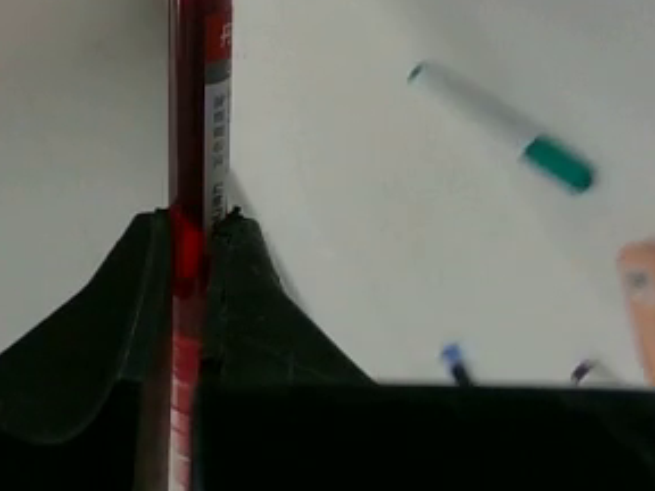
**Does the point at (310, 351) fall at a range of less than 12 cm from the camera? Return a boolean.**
True

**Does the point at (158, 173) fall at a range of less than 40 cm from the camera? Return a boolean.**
False

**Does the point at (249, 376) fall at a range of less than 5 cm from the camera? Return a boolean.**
False

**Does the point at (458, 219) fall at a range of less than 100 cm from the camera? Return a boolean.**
True

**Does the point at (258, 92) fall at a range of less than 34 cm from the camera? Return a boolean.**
False

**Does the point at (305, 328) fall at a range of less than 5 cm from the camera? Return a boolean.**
False

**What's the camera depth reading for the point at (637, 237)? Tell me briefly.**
Roughly 36.1 cm from the viewpoint.

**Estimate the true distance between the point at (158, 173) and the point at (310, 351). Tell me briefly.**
roughly 86.7 cm

